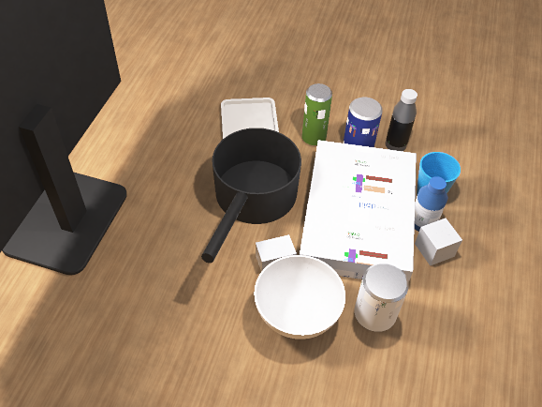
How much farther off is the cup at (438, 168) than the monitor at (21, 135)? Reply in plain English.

27 cm more distance.

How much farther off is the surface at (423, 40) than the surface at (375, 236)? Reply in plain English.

44 cm more distance.

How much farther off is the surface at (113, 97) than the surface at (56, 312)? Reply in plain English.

34 cm more distance.

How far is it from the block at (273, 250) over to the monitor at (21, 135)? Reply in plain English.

Estimated: 47 cm.

